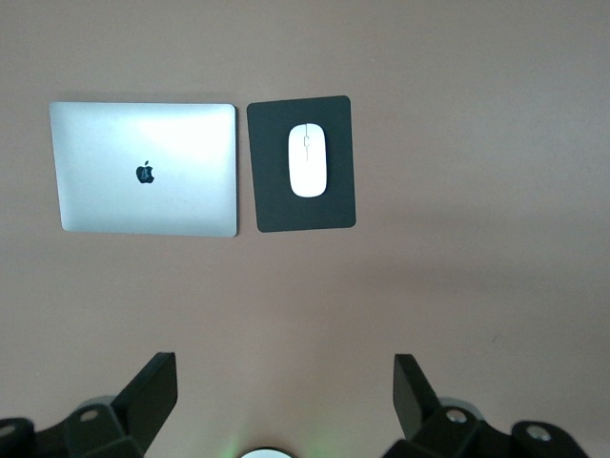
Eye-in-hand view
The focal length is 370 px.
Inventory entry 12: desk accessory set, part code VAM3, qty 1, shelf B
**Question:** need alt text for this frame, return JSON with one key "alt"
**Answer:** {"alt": "A closed silver laptop beside a white mouse on a dark mouse pad, on a plain beige surface, with black gripper fingers at the bottom edge"}

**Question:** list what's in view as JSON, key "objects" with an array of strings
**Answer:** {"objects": ["closed silver laptop", "dark mouse pad", "white computer mouse", "black gripper fingers", "white rounded object at bottom edge"]}

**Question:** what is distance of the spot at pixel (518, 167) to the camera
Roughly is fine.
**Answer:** It's 58 centimetres away.

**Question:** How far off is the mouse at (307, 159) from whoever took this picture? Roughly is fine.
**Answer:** 58 centimetres from the camera.

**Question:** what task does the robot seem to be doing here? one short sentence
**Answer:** The open gripper is facing a few desk items without holding any, so the exact task isn't clear.

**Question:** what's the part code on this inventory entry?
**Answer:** VAM3

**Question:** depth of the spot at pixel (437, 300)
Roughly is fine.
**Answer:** I'd say 63 centimetres.

